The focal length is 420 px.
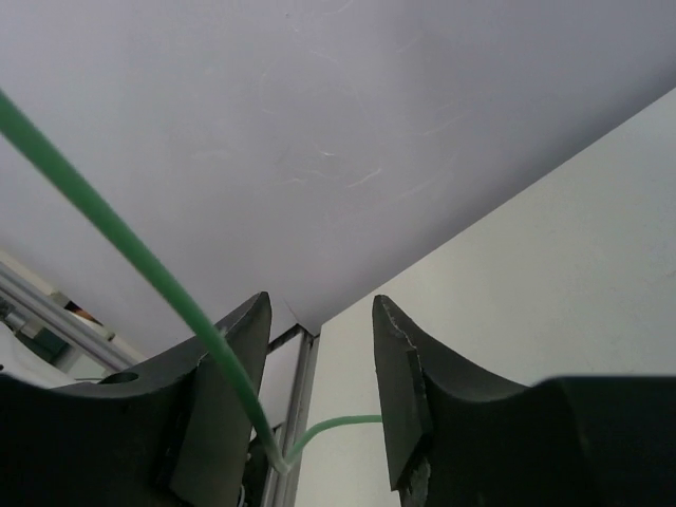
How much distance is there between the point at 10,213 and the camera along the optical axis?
2.176 ft

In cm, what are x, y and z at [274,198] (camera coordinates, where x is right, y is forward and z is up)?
(-9.7, 62.6, 9.3)

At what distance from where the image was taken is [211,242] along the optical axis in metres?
0.669

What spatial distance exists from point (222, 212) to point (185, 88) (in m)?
0.184

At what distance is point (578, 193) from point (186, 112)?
1.684 feet

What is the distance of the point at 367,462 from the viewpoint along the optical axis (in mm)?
411

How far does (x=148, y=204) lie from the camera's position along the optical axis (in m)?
0.641

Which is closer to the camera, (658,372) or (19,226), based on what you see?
(658,372)

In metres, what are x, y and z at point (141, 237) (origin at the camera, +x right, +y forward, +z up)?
(-0.322, 0.671, 0.037)

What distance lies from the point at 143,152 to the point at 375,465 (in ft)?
1.705

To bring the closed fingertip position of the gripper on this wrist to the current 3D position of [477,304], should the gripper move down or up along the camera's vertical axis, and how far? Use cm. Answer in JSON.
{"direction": "down", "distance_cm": 3.4}

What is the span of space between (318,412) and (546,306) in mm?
303

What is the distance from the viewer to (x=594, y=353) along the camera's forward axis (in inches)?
12.74

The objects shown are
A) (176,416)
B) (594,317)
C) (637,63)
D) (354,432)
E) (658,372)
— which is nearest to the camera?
(176,416)

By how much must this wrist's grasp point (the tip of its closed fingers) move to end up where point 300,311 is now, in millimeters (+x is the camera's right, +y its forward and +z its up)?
(-60, 578, -73)

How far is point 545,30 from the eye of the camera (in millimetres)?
498

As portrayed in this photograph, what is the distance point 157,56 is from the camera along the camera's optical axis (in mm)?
534

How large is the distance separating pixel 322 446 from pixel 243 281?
32.3 centimetres

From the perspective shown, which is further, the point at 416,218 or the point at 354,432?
the point at 416,218

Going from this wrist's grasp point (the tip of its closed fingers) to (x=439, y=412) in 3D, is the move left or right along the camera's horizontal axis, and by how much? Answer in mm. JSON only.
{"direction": "right", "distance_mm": 21}

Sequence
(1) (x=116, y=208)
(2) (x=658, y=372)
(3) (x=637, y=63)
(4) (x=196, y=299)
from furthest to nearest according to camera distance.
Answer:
(4) (x=196, y=299), (1) (x=116, y=208), (3) (x=637, y=63), (2) (x=658, y=372)

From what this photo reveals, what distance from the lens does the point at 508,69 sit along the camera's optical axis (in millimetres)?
522

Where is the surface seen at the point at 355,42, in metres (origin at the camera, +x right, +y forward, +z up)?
(0.021, 0.518, 0.273)

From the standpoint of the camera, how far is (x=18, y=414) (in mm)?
38

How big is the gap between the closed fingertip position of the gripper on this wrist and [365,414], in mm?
351

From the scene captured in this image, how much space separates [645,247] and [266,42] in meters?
0.477

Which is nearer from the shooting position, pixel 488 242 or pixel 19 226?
pixel 488 242
